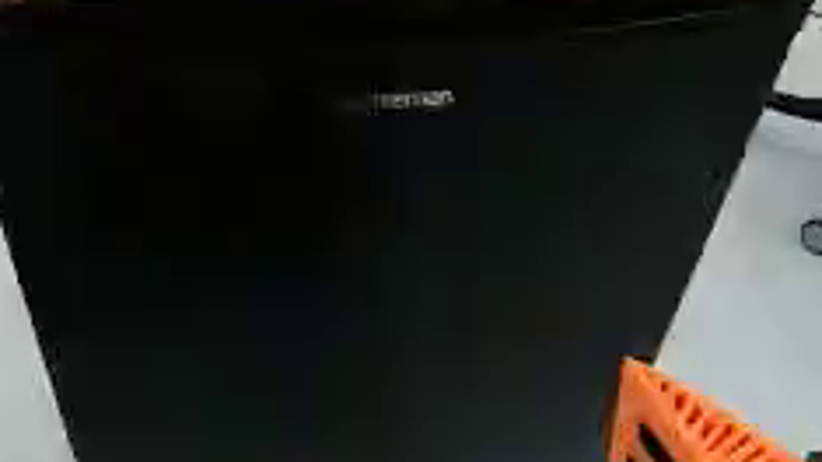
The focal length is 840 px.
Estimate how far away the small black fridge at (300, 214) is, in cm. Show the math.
True size: about 46.0 cm
Edge pixels: (1, 229), (724, 194)
Apparent size = sqrt((724 - 1)^2 + (229 - 194)^2) = 724 px
Depth = focal length * true size / apparent size = 840 * 46.0 / 724 = 53.4 cm
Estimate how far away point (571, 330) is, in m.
0.616
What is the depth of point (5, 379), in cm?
124.3
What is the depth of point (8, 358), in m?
1.274
